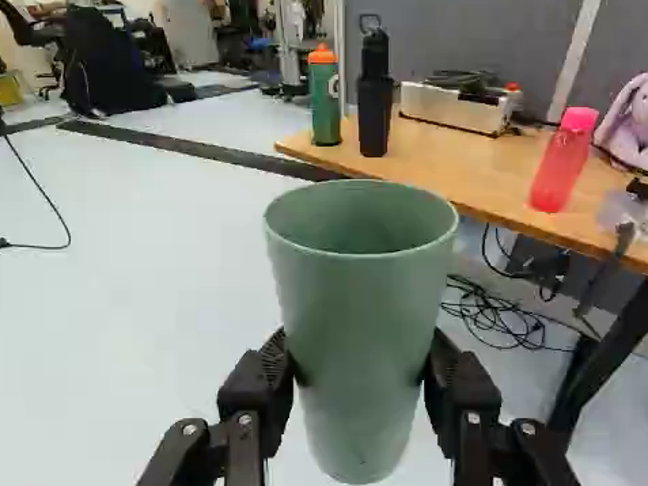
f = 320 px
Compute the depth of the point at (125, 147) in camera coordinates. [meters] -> 3.084 meters
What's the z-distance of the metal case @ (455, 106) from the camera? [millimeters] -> 953 millimeters
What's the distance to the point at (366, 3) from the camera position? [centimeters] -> 123.4 centimeters
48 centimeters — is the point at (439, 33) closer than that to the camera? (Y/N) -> N
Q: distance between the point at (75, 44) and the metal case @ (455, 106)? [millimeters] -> 4167 millimeters
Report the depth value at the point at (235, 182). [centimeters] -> 238.5 centimeters
